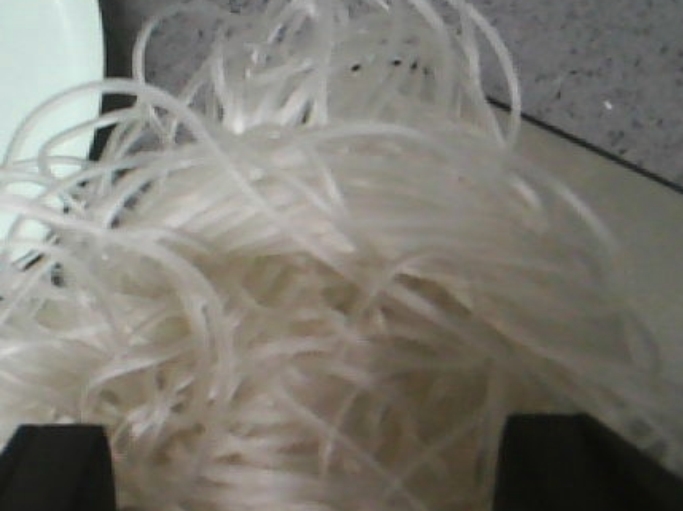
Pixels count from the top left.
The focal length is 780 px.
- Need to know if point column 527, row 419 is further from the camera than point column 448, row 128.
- No
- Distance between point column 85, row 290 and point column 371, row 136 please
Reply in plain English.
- The vector from point column 85, row 290 to point column 371, row 136 has a length of 2.2 inches.
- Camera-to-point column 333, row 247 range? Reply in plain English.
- Measured from the camera, point column 333, row 247 is 4.8 inches away.
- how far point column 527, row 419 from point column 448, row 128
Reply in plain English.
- A string stretched from point column 527, row 419 to point column 448, row 128 would measure 2.0 inches.
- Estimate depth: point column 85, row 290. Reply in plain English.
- The depth of point column 85, row 290 is 5.2 inches.
